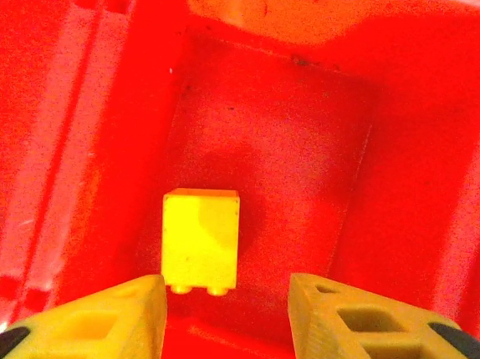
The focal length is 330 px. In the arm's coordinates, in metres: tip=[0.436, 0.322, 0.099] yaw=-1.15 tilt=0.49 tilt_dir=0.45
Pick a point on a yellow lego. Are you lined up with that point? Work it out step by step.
Yellow lego: at (200, 236)
Going straight down, the gripper lands at: (227, 256)
Gap right in the image ≈ -0.012 m
Gap up in the image ≈ 0.008 m
Image right, in the arm's axes = (cos(yaw), sin(yaw)) = (cos(-1.15), sin(-1.15)) = (0.408, -0.913)
Image up, in the arm's axes = (-sin(yaw), cos(yaw)) = (0.913, 0.408)
Move = gap right · image right + gap up · image up = -0.012 · (0.408, -0.913) + 0.008 · (0.913, 0.408) = (0.002, 0.014) m
Target = tip + move = (0.436, 0.322) + (0.002, 0.014) = (0.438, 0.336) m
Distance to move = √(0.002² + 0.014²) = 0.014 m
Lined up (within 0.02 m)? 0.014 < 0.02, so yes
